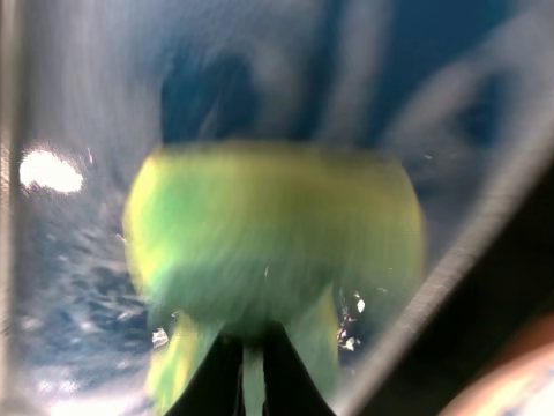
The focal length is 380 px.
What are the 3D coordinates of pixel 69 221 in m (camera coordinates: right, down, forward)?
(-0.071, 0.005, 0.123)

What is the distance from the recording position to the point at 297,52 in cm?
10.7

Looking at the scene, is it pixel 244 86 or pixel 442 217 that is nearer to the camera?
pixel 244 86

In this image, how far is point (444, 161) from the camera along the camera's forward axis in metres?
0.130

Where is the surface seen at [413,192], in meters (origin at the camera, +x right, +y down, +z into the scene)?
(0.047, -0.005, 0.133)

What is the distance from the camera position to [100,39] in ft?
0.326

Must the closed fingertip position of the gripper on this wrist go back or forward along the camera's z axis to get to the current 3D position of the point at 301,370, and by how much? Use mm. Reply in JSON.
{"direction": "back", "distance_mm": 26}

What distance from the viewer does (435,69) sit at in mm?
115

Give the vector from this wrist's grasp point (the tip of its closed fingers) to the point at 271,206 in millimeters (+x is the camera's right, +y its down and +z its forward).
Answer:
(5, -35, 25)

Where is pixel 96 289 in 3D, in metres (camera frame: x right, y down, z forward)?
(-0.068, 0.031, 0.137)

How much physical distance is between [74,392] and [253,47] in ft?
0.541

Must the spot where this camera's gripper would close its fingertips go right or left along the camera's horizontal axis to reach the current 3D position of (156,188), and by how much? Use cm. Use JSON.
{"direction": "left", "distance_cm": 3.2}

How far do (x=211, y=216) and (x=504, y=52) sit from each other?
0.334ft

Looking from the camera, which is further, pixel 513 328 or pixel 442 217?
pixel 513 328

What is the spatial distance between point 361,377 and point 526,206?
10.4 cm

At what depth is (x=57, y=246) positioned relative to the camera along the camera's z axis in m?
0.127

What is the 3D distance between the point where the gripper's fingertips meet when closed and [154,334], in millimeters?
72

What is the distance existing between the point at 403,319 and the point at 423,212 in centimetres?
5.3

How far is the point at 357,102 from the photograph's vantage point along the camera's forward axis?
11.6cm

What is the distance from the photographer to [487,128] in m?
0.127

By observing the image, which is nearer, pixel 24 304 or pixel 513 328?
pixel 24 304

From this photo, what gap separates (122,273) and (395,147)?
105 millimetres

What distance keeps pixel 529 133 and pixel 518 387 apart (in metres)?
0.142

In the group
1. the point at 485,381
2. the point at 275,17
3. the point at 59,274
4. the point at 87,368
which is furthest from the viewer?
the point at 485,381

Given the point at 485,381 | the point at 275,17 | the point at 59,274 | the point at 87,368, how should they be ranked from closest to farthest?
the point at 275,17
the point at 59,274
the point at 87,368
the point at 485,381

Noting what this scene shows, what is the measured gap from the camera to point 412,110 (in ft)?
0.394

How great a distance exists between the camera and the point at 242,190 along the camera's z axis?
11.8cm
